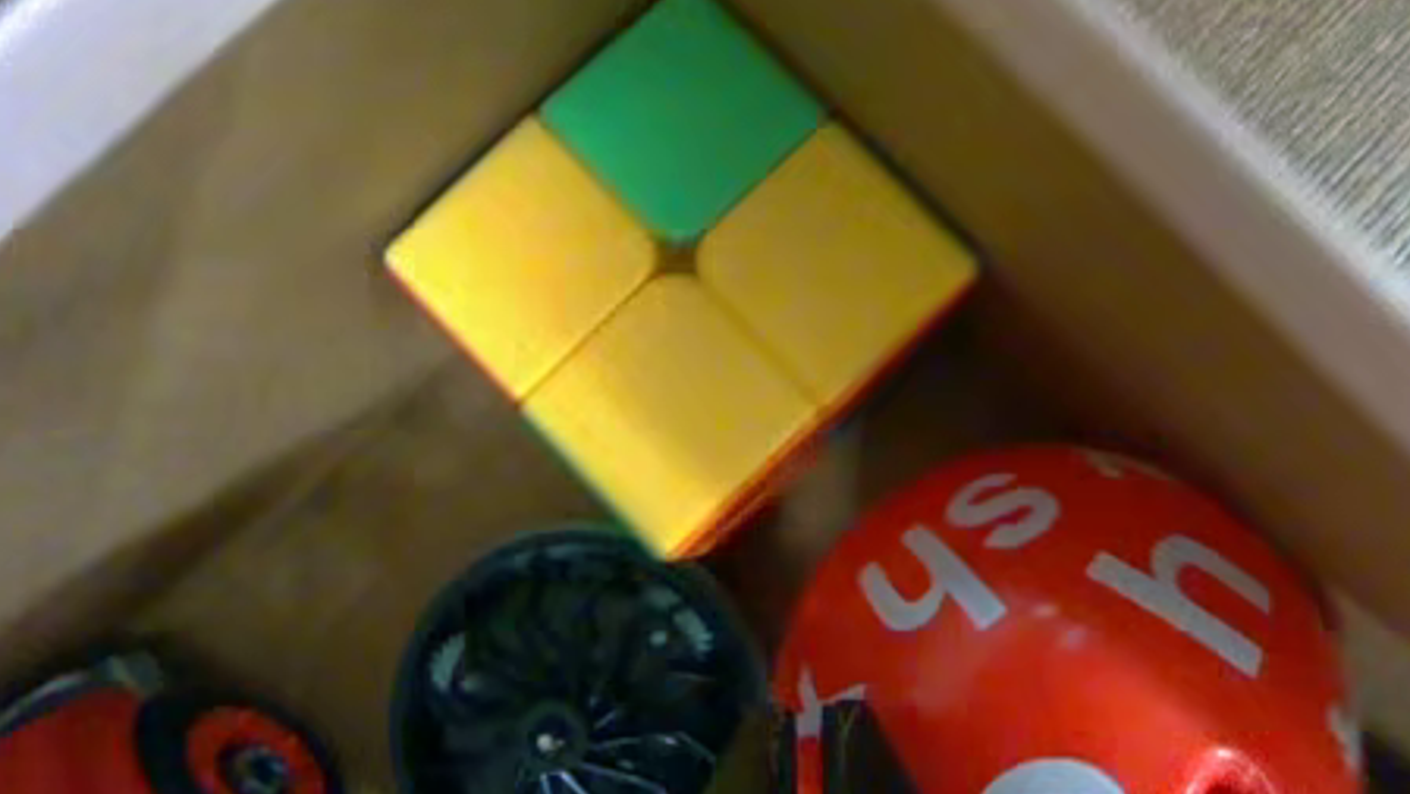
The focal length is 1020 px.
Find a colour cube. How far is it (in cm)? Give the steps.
Pixel: (679, 262)
Edge pixels: (533, 115), (828, 419)
Size in pixels = √((828 - 533)² + (419 - 115)²) = 424 px
True size ≈ 5.0 cm
Distance from the camera = focal length · true size / size in pixels = 1020 · 5.0 / 424 = 12.0 cm
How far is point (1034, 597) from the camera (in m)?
0.10
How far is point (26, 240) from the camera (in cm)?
8.2
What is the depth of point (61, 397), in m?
0.10
